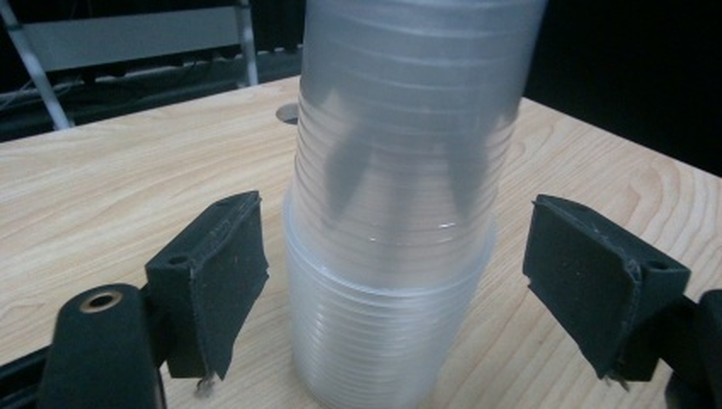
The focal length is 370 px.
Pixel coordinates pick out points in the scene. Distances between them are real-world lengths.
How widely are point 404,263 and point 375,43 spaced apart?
0.053 meters

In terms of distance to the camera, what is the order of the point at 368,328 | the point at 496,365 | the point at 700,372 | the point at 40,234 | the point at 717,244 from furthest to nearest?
the point at 717,244
the point at 40,234
the point at 496,365
the point at 368,328
the point at 700,372

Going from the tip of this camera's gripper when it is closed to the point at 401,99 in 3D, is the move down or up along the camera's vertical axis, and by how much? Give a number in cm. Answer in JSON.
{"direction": "up", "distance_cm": 2.8}

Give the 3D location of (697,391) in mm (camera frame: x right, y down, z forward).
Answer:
(57, 31, 62)

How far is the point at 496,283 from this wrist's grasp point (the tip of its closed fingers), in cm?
13.6

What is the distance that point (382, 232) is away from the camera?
0.092 m

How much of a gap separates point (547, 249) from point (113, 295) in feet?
0.311

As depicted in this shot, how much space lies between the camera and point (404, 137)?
0.080 meters

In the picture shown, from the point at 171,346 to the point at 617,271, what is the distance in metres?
0.085

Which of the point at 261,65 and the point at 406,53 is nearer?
the point at 406,53

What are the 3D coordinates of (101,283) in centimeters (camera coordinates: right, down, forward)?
(-14.2, 4.4, 20.1)

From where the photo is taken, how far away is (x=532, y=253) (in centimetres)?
10.0

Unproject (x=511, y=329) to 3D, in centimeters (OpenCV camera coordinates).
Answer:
(8.2, 6.7, 19.7)

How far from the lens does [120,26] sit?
129.0 cm

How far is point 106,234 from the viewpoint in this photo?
229 mm

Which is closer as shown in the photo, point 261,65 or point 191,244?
point 191,244

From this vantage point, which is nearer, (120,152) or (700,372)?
(700,372)

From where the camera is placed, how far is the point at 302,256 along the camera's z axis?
0.353ft

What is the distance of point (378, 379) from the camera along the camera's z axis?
5.19 inches

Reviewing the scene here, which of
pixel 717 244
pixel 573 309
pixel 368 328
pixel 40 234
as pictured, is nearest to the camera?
pixel 573 309

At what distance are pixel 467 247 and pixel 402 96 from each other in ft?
0.161

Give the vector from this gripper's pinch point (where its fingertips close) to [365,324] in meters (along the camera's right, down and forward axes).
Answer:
(-0.009, 0.029, -0.003)

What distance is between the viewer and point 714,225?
0.281m

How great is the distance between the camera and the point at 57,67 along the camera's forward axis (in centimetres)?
125.7

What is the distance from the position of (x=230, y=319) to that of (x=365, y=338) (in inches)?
1.95

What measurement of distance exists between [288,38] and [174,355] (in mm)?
2366

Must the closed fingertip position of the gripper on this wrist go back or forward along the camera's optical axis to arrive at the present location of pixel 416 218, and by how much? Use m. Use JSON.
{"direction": "back", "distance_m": 0.022}
